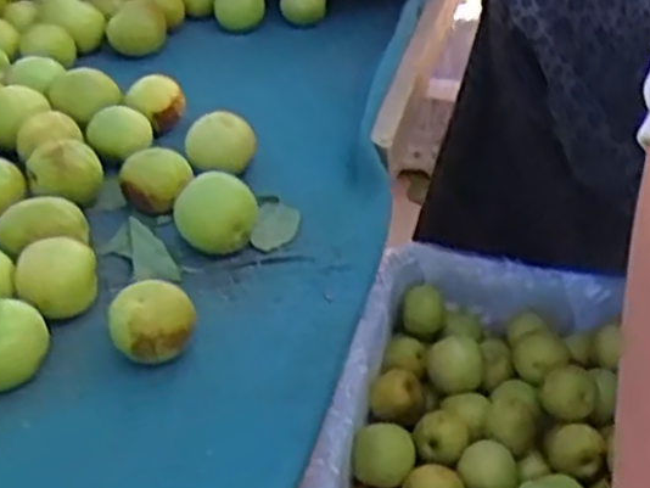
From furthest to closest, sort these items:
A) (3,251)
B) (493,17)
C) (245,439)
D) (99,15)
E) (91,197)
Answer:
1. (99,15)
2. (493,17)
3. (91,197)
4. (3,251)
5. (245,439)

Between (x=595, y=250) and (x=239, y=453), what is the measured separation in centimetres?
32.8

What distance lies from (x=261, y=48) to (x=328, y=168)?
175mm

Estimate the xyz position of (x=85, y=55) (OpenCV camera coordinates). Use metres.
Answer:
(-0.162, -0.129, 0.662)

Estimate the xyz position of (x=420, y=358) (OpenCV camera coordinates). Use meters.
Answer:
(0.064, 0.076, 0.636)

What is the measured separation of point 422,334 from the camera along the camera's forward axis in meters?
0.669

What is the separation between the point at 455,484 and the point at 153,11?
1.281 feet

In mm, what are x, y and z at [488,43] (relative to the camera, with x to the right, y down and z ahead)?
(111, -137, 630)

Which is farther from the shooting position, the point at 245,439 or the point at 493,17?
the point at 493,17

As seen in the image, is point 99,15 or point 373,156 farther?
point 99,15

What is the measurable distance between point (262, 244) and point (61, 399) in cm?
13.9

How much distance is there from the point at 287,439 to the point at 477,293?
331 millimetres

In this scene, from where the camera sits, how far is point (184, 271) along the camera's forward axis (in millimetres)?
470

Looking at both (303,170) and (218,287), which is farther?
(303,170)

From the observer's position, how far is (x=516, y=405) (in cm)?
60.2

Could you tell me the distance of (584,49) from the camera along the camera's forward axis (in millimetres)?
543

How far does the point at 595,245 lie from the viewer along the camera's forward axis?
23.97 inches

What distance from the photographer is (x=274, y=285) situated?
46.9cm

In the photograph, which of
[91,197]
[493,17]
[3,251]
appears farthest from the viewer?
[493,17]

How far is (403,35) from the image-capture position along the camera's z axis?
664 mm

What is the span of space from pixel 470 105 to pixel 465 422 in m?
0.234

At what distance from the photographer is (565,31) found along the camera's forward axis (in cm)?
54.5

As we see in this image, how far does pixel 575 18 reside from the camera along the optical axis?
54.2cm
